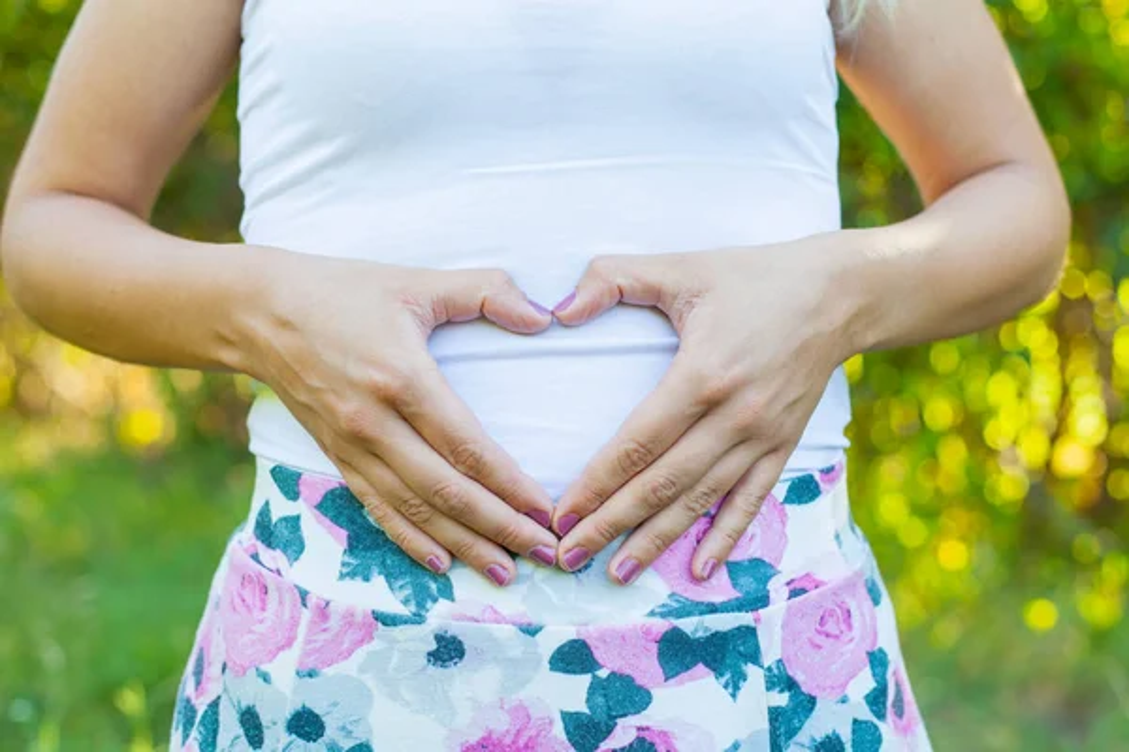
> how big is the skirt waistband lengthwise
around 0.340 metres
